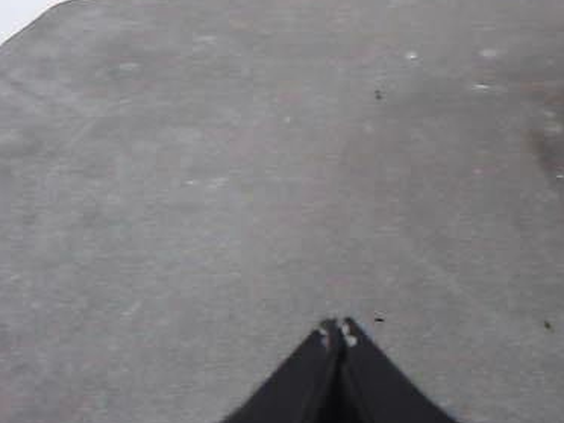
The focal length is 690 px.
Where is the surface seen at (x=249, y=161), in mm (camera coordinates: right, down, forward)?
(-21, -33, 449)

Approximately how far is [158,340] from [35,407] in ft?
0.181

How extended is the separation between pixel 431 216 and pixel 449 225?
0.042 feet

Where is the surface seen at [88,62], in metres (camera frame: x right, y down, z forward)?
(-0.169, -0.131, 0.621)

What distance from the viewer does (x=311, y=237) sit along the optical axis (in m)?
0.372

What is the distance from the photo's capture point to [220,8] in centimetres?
72.9

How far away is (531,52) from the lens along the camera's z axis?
1.851 feet

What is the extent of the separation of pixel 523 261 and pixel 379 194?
9.7cm

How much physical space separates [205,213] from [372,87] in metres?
0.199

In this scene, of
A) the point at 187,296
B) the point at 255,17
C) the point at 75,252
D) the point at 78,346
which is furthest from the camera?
the point at 255,17

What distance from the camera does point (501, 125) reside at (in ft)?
1.509

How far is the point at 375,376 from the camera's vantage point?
10.4 centimetres

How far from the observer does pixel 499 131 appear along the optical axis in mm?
454

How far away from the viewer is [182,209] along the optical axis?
1.331 feet

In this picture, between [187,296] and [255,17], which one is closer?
[187,296]

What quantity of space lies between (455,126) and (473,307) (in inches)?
7.32

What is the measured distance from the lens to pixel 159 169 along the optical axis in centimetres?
44.9

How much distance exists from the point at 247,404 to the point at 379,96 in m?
0.442

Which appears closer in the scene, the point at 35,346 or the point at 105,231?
the point at 35,346

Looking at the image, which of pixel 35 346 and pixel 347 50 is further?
pixel 347 50

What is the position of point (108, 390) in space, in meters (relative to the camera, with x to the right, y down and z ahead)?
(-0.072, 0.074, 0.295)

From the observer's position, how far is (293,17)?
68.7 cm

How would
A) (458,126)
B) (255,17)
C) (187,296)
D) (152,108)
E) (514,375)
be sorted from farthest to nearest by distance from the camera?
(255,17)
(152,108)
(458,126)
(187,296)
(514,375)
